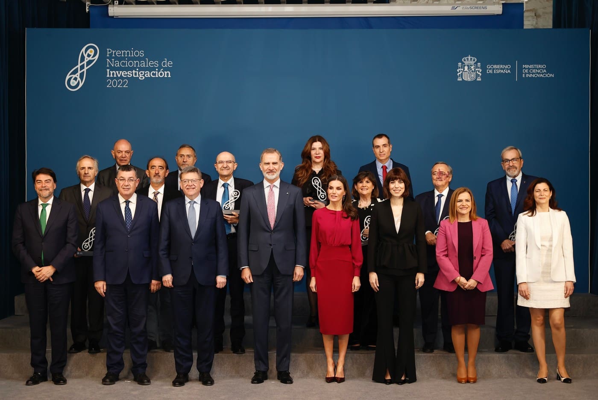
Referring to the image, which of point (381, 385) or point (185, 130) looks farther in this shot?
point (185, 130)

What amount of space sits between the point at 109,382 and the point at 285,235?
5.65ft

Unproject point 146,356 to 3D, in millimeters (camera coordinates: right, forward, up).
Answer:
(-1199, 4660, -1227)

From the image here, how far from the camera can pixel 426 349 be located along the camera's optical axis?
487cm

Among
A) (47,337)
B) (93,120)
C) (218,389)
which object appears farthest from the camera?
(93,120)

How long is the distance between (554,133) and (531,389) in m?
3.20

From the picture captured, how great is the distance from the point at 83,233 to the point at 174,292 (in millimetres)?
1083

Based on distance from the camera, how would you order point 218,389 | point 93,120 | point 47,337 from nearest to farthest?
1. point 218,389
2. point 47,337
3. point 93,120

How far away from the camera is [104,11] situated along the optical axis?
727 cm

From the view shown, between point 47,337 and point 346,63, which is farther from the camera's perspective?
point 346,63

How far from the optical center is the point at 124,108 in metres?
6.56

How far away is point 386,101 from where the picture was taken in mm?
6590

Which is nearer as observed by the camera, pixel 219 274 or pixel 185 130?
pixel 219 274

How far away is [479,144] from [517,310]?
2.20m

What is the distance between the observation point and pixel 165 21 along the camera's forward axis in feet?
23.9

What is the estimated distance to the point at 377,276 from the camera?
4.52 metres

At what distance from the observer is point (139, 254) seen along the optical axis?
4453 mm

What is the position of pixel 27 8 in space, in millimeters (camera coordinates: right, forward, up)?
(-2962, 6449, 2085)

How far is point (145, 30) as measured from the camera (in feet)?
21.6

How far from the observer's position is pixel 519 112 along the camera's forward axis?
21.4ft

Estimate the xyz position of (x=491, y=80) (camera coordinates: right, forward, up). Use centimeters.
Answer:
(212, 654, 132)

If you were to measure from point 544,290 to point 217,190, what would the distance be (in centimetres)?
272

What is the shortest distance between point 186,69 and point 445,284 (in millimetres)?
3768
